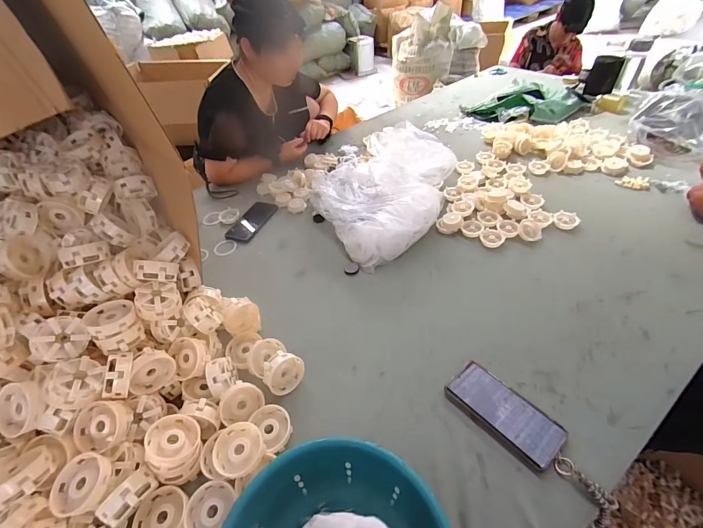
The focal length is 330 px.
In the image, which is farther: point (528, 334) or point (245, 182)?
point (245, 182)

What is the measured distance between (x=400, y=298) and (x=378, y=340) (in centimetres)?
11.4

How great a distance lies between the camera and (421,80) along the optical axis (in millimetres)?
2490

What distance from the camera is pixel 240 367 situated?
603mm

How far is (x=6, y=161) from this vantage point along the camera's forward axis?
53.2 cm

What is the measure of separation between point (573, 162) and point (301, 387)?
1.005m

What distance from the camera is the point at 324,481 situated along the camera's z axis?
1.515ft

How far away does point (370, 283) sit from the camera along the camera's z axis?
29.93 inches

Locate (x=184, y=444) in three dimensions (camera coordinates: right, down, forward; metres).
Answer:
(-0.237, 0.255, 0.469)

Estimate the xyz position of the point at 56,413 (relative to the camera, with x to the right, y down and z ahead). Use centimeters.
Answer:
(-39.6, 20.1, 44.5)

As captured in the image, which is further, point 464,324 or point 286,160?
point 286,160

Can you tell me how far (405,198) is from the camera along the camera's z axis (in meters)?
0.816

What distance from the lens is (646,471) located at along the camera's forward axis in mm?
814

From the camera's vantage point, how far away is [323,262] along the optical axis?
2.678 feet

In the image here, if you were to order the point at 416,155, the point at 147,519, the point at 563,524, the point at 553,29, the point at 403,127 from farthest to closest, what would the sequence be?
the point at 553,29 > the point at 403,127 > the point at 416,155 > the point at 147,519 > the point at 563,524

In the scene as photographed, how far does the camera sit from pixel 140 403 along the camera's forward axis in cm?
50.6

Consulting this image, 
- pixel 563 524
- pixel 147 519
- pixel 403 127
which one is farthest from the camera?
pixel 403 127

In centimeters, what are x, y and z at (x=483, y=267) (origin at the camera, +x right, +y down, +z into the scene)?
(31.1, 0.7, 78.3)

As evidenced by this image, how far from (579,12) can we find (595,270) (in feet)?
7.056

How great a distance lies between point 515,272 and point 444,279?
0.169 metres

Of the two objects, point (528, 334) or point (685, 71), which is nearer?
point (528, 334)

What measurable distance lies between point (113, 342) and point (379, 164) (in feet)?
2.428

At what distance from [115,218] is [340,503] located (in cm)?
60.5
